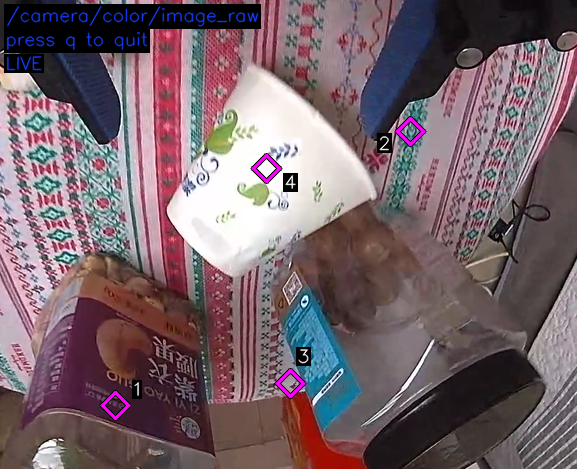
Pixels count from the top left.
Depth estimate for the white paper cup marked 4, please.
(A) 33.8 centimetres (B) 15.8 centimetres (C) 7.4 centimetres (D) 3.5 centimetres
(B) 15.8 centimetres
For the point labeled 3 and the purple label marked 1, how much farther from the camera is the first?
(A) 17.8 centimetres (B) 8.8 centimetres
(A) 17.8 centimetres
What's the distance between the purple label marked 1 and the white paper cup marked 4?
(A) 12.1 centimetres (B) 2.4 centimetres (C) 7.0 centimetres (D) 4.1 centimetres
(A) 12.1 centimetres
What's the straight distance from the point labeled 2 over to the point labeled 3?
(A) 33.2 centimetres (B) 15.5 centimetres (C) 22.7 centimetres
(C) 22.7 centimetres
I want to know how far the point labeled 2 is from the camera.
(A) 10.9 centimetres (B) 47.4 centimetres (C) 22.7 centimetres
(C) 22.7 centimetres
